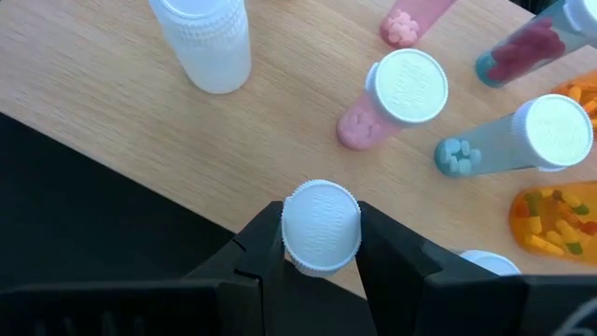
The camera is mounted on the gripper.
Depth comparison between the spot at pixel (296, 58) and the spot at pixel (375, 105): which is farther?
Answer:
The spot at pixel (296, 58)
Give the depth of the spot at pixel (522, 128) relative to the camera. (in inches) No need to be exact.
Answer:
About 4 inches
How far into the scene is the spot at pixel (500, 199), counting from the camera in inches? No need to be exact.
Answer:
About 7 inches
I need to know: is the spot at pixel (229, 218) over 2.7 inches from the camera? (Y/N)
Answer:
Y
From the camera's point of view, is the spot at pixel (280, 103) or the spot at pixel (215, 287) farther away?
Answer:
The spot at pixel (280, 103)
